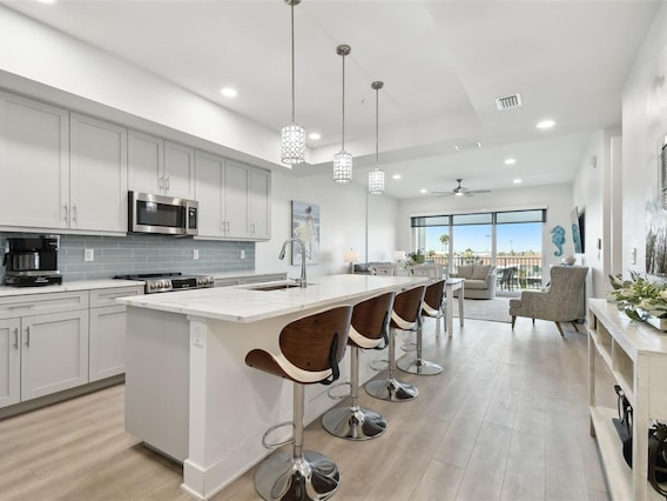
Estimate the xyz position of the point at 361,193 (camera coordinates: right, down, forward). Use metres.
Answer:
(0.67, -1.40, 8.56)

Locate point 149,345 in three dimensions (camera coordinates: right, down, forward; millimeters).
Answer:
(-1008, 518, 1872)

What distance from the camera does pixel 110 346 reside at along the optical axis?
2.90 meters

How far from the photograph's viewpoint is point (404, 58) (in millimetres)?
2940

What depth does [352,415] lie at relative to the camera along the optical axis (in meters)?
2.27

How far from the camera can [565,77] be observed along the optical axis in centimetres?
281

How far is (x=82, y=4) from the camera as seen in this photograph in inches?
90.1

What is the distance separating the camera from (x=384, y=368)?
11.0 feet

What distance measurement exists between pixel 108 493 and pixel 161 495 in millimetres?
261

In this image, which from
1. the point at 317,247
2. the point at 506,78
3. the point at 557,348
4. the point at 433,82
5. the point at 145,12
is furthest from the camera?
the point at 317,247

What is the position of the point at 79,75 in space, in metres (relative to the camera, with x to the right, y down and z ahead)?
(-1.97, -1.35, 2.64)

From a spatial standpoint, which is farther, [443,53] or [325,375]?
[443,53]

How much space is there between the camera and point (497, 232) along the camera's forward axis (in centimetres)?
942

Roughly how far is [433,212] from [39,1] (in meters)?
9.23

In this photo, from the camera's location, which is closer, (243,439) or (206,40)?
(243,439)

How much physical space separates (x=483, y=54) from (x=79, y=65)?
3.05 meters

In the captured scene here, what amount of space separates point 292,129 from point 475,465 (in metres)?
2.43

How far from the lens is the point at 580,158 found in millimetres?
6031

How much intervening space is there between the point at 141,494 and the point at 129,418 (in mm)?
492

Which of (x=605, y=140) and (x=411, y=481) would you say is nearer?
(x=411, y=481)

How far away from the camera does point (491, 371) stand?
3358 millimetres

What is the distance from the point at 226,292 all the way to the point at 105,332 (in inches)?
55.8

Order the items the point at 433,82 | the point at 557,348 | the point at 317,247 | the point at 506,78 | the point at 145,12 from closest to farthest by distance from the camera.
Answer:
the point at 145,12, the point at 506,78, the point at 433,82, the point at 557,348, the point at 317,247
